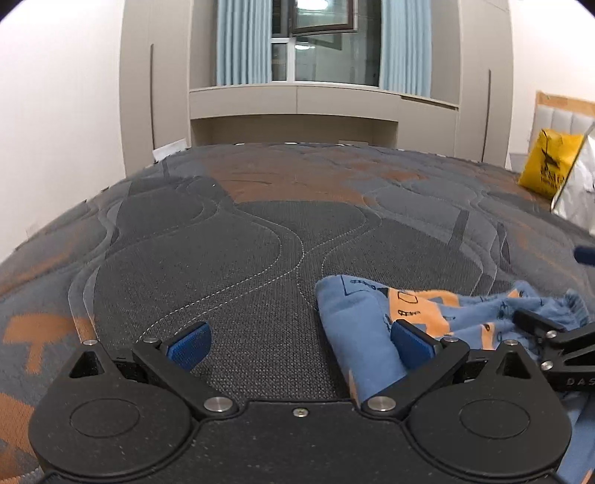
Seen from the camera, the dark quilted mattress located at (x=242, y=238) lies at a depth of 32.7 centimeters.
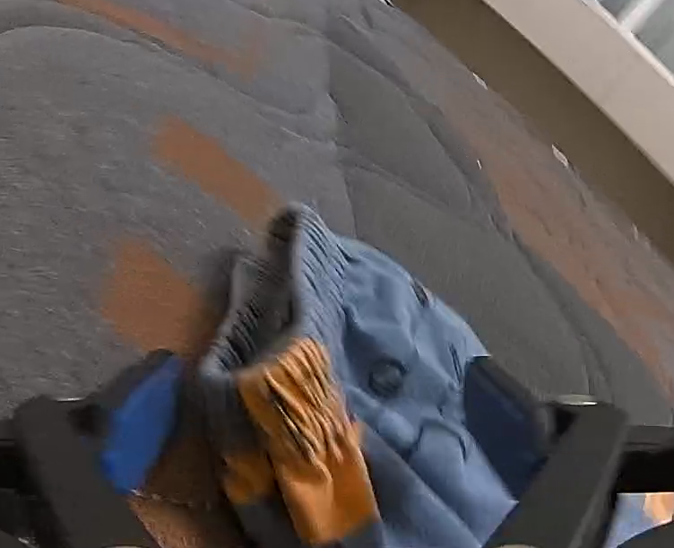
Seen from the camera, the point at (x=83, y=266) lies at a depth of 16.6 centimeters.
